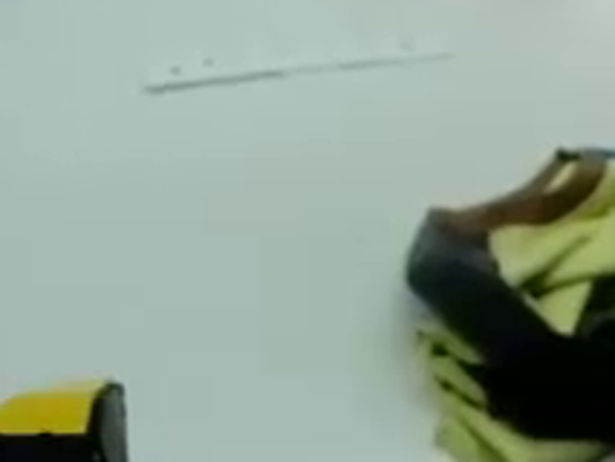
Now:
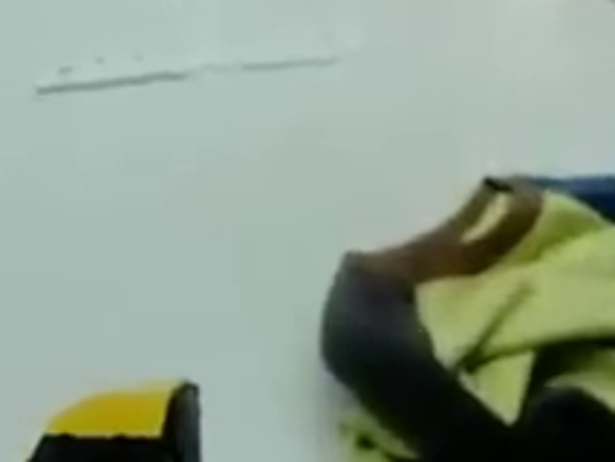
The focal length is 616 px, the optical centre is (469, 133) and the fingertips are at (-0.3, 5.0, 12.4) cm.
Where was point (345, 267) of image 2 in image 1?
[428, 218]
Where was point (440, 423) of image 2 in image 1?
[505, 338]
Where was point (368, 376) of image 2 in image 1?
[445, 298]
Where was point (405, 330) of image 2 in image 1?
[479, 262]
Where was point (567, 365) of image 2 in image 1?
out of view
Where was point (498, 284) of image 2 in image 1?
[563, 232]
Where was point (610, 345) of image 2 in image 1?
out of view
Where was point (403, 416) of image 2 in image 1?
[473, 330]
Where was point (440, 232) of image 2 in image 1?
[516, 194]
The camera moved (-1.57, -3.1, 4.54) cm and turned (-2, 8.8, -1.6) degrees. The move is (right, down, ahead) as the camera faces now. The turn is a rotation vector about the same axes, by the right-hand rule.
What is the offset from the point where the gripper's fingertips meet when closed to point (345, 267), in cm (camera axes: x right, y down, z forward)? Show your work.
Same point in image 1: (428, 218)
Lens distortion: small
With the camera's turn undone = (428, 218) rotated by (2, -8.8, 1.6) degrees = (329, 195)
Parallax in y = 195 - 267 = -72 px
Pixels from centre = 195 - 133 = 62 px
Depth = (focal length * move down - pixels from centre * move ahead) / parallax = (616 * (-3.1) - 62 * 4.54) / (-72) = (-1909.6 - 281.48) / (-72) = -2191.08 / (-72) = 30.4 cm
Right of the camera ~ -6.4 cm
Down from the camera ~ 6.8 cm
From the fingertips = (right, down, depth) - fingertips = (-6.4, 6.8, 30.4) - (-0.3, 5.0, 12.4) = (-6.1, 1.8, 18.0) cm
Would closing now pinch that exact spot? no
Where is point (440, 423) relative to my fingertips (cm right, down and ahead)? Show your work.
Same point in image 1: (505, 338)
Lens distortion: too large to triangulate
Depth by eye ~ 19.8 cm
Right of the camera ~ -1.0 cm
Down from the camera ~ 10.1 cm
From the fingertips = (right, down, depth) - fingertips = (-1.0, 10.1, 19.8) - (-0.3, 5.0, 12.4) = (-0.7, 5.1, 7.4) cm
Would closing now pinch that exact spot? no
